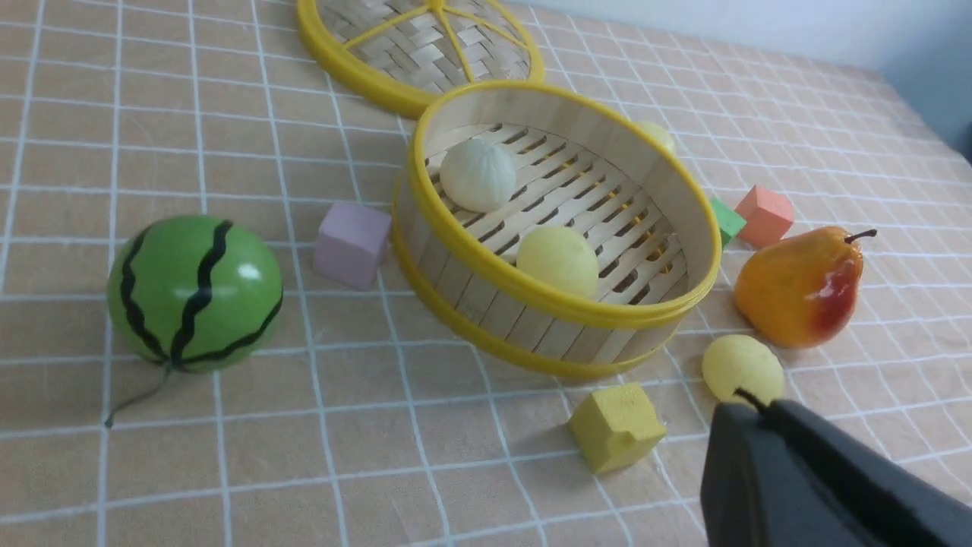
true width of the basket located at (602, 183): 19.7 cm
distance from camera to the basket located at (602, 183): 53.4 cm
